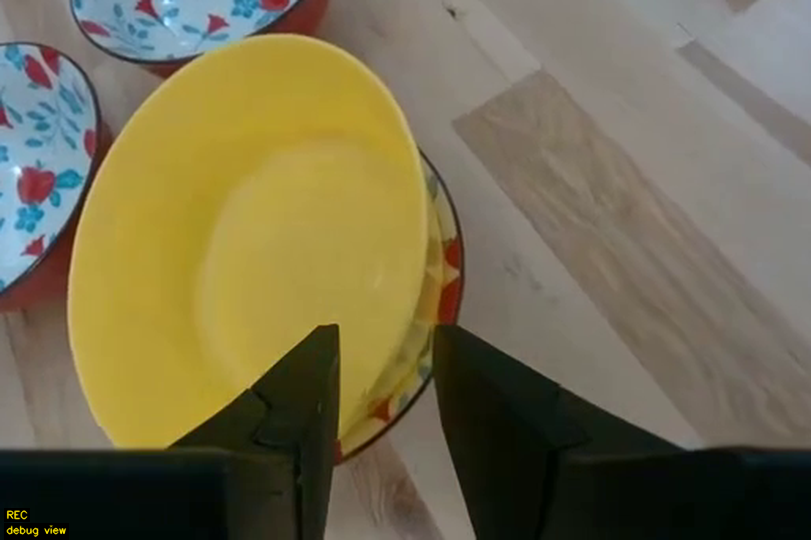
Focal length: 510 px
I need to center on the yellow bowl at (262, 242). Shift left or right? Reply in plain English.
Left for the yellow bowl at (262, 242).
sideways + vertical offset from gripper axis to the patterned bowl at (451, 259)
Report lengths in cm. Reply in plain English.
Approximately 1.8 centimeters right and 0.9 centimeters up.
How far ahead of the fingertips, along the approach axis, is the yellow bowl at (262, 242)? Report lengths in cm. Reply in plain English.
6.9 centimeters or so.
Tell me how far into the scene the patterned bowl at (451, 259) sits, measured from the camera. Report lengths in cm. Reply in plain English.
Roughly 13.5 centimeters.
